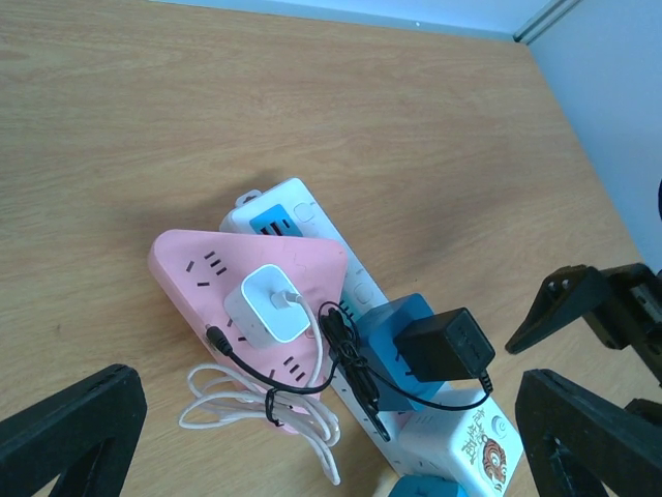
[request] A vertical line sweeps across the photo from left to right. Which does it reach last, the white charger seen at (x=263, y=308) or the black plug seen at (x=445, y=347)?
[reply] the black plug
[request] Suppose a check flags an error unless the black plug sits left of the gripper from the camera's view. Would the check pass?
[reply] no
